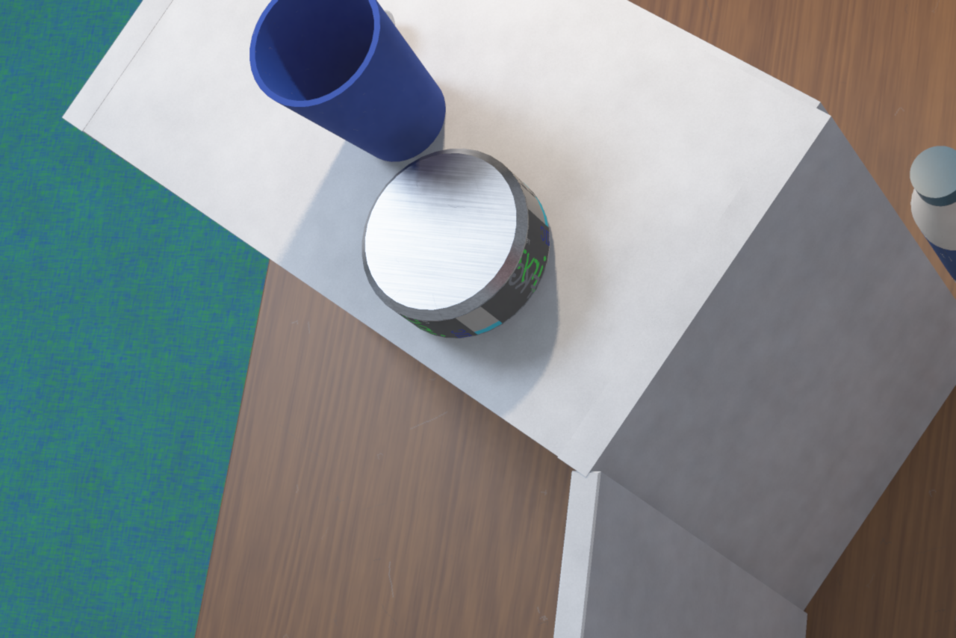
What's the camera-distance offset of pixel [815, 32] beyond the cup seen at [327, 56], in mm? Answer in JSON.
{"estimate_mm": 331}
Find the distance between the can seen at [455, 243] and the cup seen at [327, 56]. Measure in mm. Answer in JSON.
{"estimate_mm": 123}
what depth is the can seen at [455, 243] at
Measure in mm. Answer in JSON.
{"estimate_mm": 975}
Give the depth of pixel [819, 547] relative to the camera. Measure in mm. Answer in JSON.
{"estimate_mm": 1212}
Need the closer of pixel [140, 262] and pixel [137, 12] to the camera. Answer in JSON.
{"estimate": "pixel [137, 12]"}
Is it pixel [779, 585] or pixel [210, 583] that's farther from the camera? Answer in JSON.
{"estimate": "pixel [210, 583]"}
